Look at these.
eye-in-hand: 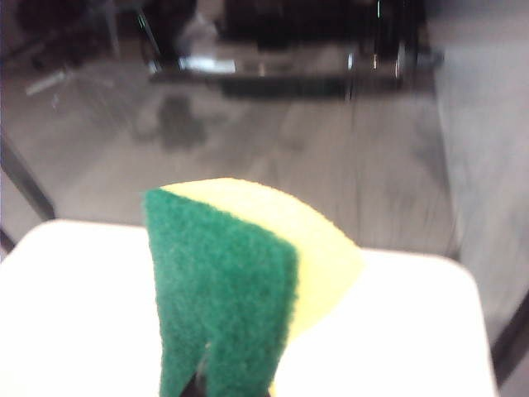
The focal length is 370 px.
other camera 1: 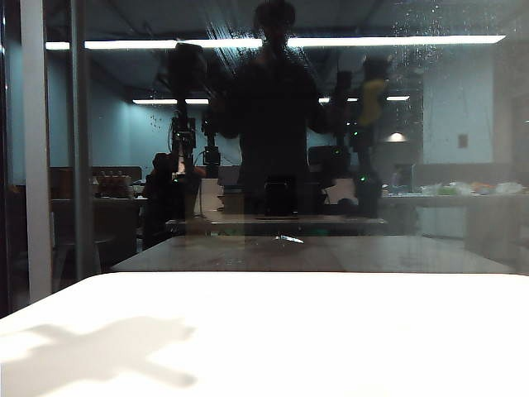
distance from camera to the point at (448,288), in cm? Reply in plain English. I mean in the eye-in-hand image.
Along the camera's viewing axis, the point at (448,288) is 49.9 cm out.
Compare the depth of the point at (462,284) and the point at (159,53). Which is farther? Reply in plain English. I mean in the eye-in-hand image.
Given the point at (462,284) and the point at (159,53), the farther one from the lens is the point at (159,53).
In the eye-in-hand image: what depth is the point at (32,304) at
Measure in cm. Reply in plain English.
The camera is separated from the point at (32,304) by 55.9 cm.
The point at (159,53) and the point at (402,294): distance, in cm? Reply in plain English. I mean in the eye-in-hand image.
The straight-line distance between the point at (159,53) and the point at (402,294) is 94.0 cm.
